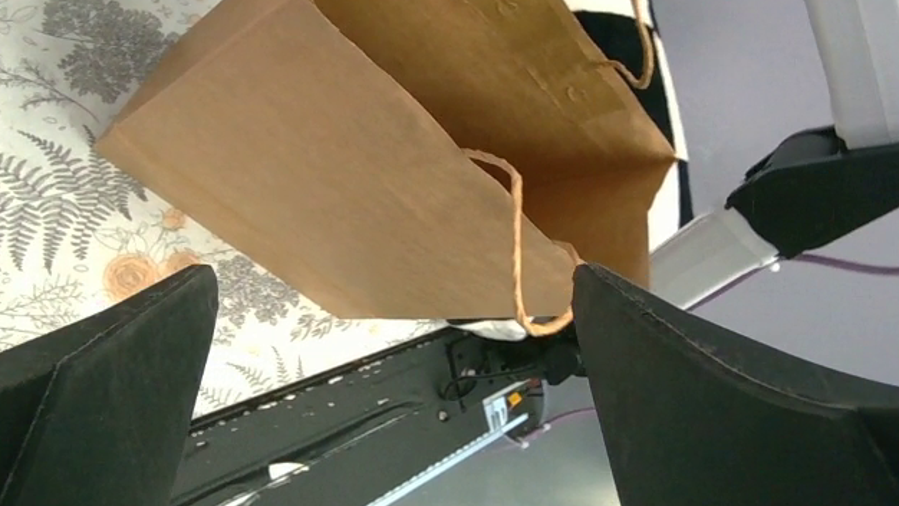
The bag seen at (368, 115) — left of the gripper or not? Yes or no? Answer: Yes
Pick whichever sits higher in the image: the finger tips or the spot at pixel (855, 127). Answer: The spot at pixel (855, 127)
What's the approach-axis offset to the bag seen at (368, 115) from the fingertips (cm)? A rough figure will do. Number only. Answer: 12
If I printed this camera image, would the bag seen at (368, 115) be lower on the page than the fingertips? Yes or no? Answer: No
